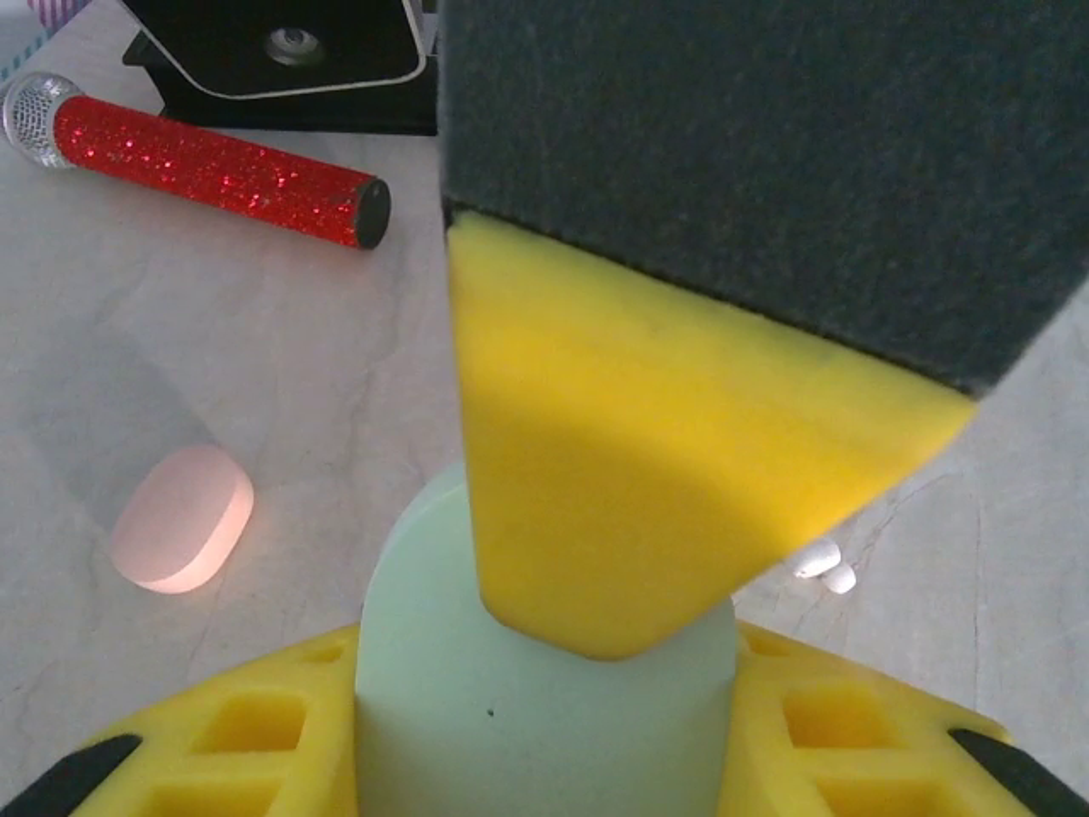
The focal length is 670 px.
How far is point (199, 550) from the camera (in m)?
0.256
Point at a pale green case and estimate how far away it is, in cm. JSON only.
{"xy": [426, 664], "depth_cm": 6.5}
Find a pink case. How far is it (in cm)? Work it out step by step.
Location: (179, 519)
Opposite edges: (142, 586), (226, 452)
Apparent size = √((226 - 142)² + (586 - 452)²) = 158 px
Physical size ≈ 5.9 cm
Depth = focal length · physical size / apparent size = 670 · 5.9 / 158 = 25.0 cm
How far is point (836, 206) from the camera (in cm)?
3.6
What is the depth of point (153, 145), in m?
0.353
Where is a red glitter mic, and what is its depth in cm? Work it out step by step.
Location: (205, 162)
Opposite edges: (182, 197), (204, 129)
Apparent size = √((204 - 182)² + (197 - 129)²) = 71 px
Physical size ≈ 3.8 cm
Depth = focal length · physical size / apparent size = 670 · 3.8 / 71 = 35.9 cm
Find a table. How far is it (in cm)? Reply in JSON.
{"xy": [341, 392], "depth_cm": 31.7}
